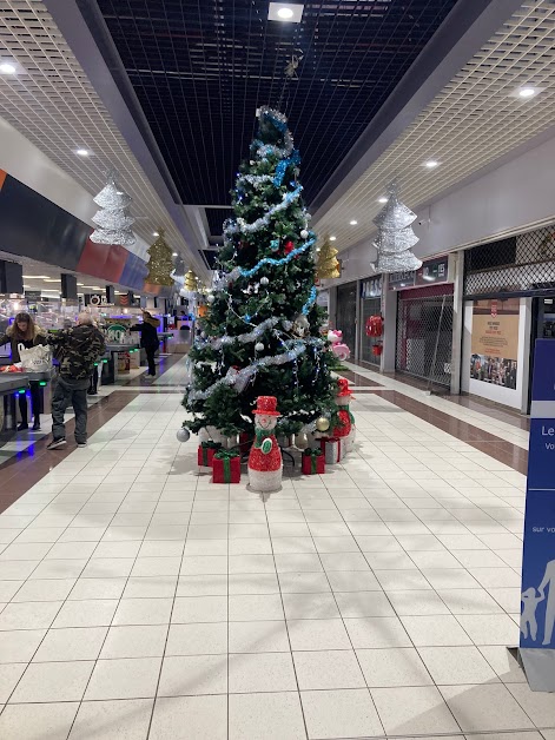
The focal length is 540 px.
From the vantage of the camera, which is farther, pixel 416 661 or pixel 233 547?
pixel 233 547

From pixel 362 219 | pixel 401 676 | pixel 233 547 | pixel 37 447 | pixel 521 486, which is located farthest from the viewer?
pixel 362 219

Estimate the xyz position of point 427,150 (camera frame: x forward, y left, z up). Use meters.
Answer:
(7.16, -2.00, 2.94)

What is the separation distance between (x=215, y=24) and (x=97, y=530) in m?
4.36

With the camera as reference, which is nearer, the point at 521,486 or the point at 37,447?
the point at 521,486

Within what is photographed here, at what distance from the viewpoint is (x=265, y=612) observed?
265 centimetres

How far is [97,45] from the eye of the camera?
4566 mm

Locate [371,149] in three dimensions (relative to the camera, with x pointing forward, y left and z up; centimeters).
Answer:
(709, -125, 292)

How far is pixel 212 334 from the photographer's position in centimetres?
489

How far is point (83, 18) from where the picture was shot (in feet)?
13.4

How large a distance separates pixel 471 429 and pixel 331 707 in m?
5.54

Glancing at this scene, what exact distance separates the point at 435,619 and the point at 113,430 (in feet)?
16.1

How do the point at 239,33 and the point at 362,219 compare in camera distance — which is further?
the point at 362,219

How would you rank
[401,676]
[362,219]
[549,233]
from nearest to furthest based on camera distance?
[401,676] < [549,233] < [362,219]

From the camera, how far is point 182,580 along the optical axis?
9.71 ft

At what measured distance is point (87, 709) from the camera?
1.99 metres

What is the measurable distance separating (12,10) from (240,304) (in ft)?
9.22

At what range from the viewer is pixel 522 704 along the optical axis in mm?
2064

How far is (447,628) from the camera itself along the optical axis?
254 centimetres

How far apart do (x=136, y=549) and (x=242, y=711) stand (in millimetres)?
1544

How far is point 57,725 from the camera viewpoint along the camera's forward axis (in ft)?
6.30

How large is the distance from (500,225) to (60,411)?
6.61m

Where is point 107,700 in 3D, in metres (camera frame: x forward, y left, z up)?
(2.04, 0.65, -1.26)
